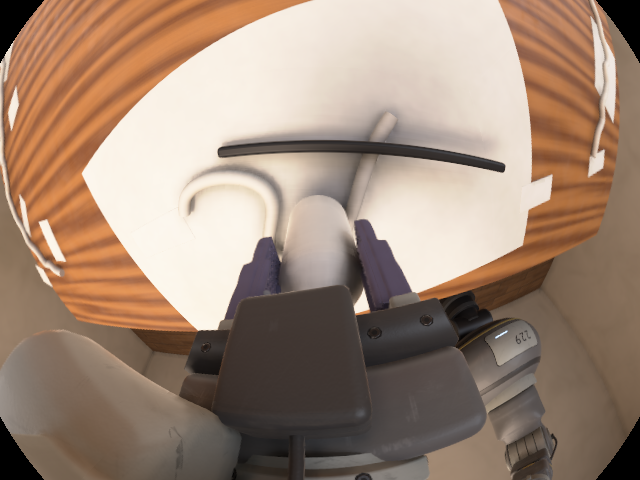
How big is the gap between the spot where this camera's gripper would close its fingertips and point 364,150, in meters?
0.102

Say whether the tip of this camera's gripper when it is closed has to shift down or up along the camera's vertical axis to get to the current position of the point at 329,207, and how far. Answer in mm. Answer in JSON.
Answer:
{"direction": "up", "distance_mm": 32}

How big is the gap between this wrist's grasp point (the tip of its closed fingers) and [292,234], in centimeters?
2.0

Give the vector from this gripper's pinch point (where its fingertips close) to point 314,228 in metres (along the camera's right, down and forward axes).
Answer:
(-0.001, -0.011, -0.003)

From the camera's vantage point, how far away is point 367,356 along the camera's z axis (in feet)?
0.188

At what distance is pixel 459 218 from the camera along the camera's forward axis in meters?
0.260

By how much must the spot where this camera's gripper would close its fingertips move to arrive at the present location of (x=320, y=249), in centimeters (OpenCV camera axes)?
(0.3, 0.2, -2.5)

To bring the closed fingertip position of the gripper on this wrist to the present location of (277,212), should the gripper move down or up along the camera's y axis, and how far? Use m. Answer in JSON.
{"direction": "up", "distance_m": 0.033}

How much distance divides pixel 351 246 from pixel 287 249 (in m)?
0.044

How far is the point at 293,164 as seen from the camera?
22.1 cm

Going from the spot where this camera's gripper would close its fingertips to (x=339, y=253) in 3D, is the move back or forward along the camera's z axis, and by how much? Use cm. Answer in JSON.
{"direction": "back", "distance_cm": 2.5}

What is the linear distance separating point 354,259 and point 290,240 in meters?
0.049

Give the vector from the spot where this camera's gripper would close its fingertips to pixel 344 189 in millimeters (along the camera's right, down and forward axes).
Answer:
(30, -59, 79)

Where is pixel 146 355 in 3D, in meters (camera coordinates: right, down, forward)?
(-2.079, 1.384, 1.801)

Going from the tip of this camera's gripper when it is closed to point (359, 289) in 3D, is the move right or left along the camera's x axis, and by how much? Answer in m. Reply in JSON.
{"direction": "right", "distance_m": 0.028}

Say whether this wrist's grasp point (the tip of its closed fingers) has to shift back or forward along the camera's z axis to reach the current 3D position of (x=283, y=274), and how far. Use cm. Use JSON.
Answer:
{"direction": "back", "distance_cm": 2.1}

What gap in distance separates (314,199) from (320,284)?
4.04 inches

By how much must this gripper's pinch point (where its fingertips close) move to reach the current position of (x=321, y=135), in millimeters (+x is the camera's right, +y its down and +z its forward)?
(4, -109, 47)

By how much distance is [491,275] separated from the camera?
328 mm

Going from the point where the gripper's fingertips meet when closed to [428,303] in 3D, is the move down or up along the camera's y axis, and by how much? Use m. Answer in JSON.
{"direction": "down", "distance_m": 0.019}
